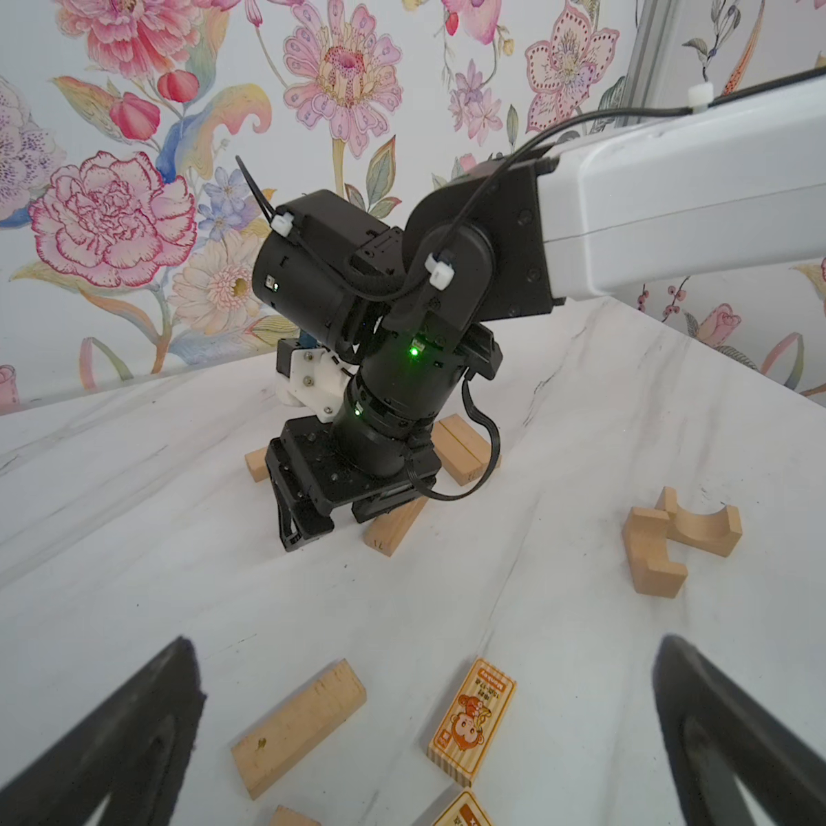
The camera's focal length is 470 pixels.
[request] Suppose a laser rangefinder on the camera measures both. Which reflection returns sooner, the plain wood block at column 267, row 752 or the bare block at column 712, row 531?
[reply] The plain wood block
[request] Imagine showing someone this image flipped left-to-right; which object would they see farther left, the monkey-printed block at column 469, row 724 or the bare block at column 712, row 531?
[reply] The bare block
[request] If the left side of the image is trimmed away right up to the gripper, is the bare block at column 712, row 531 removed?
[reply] No
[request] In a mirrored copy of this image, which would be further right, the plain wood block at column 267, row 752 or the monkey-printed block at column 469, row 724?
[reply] The plain wood block
